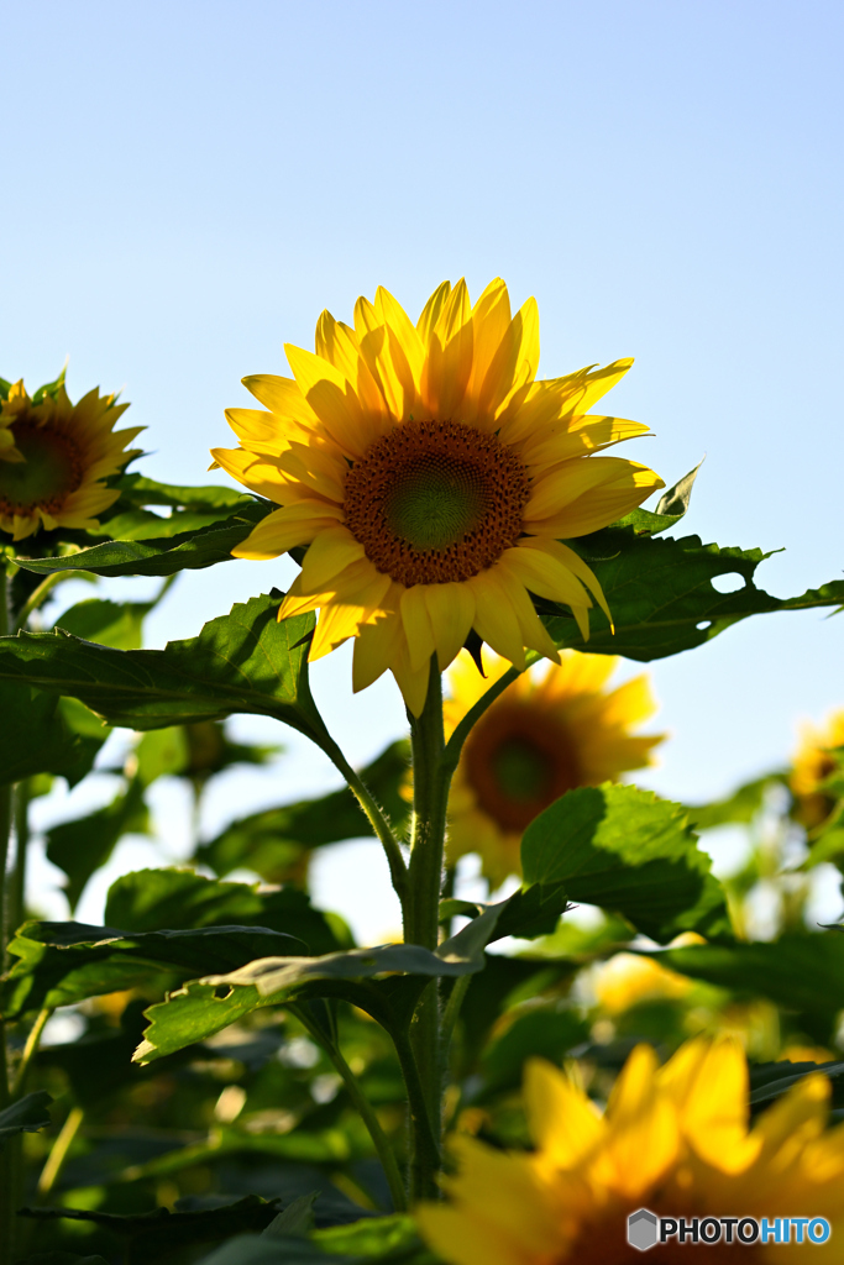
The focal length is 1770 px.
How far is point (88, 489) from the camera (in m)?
0.911
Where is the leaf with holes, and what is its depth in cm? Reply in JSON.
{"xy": [302, 982], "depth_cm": 65.8}
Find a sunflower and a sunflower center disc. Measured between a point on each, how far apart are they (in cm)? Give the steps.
Sunflower: at (433, 481), depth ≈ 77.1 cm
Sunflower center disc: at (435, 502), depth ≈ 77.1 cm
Difference across the image ≈ 0.9 cm
Depth difference = 77.1 - 77.1 = 0.0 cm
Total distance = √(difference across the image² + depth difference²) = √(0.9² + 0.0²) = 0.9 cm
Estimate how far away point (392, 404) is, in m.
0.748
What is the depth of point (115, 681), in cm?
74.6
